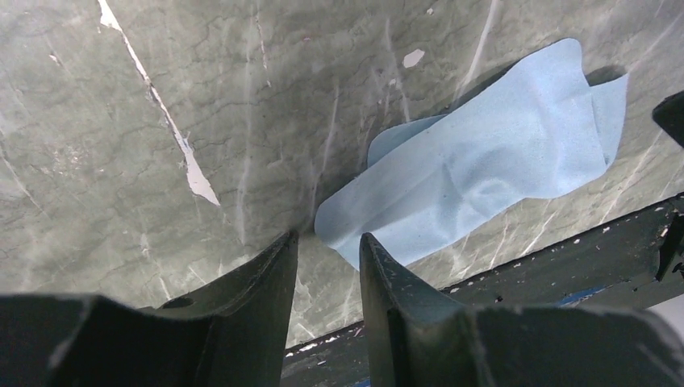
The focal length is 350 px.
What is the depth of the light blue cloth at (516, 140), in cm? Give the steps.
True span ≈ 14.8 cm
Edge pixels: (321, 241), (627, 83)
Apparent span = sqrt((627 - 321)^2 + (241 - 83)^2) = 344 px
Depth = focal length * true span / apparent span = 350 * 14.8 / 344 = 15.1 cm
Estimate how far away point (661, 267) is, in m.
0.25
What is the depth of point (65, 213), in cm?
11.9
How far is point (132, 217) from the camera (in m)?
0.13
